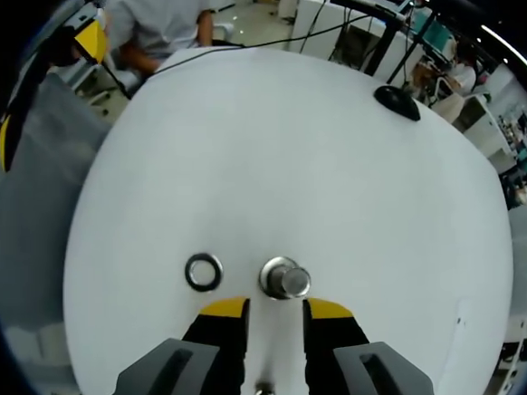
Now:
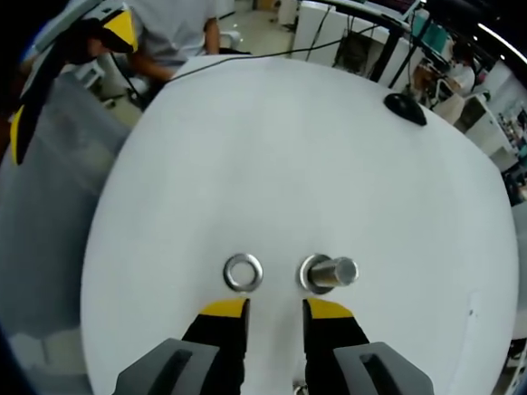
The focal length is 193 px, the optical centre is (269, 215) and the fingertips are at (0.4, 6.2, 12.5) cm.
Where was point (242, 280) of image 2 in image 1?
[202, 279]
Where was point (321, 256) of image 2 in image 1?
[287, 260]
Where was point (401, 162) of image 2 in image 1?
[390, 159]
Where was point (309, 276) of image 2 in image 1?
[268, 281]
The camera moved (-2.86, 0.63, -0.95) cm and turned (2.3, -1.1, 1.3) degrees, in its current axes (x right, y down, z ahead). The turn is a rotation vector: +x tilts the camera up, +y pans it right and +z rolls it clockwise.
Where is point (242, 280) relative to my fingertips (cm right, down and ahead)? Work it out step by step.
Same point in image 1: (202, 279)
Lens distortion: too large to triangulate
Estimated depth ≈ 16.3 cm
Right of the camera ≈ -2.5 cm
Down from the camera ≈ 5.8 cm
From the fingertips = (right, down, depth) − fingertips = (-2.5, 5.8, 16.3) − (0.4, 6.2, 12.5) = (-2.9, -0.4, 3.8) cm
Between the fingers? no
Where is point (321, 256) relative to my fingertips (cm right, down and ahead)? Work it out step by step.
Same point in image 1: (287, 260)
Lens distortion: too large to triangulate
Estimated depth ≈ 16.3 cm
Right of the camera ≈ 4.6 cm
Down from the camera ≈ 3.7 cm
From the fingertips = (right, down, depth) − fingertips = (4.6, 3.7, 16.3) − (0.4, 6.2, 12.5) = (4.2, -2.5, 3.8) cm
Between the fingers? no
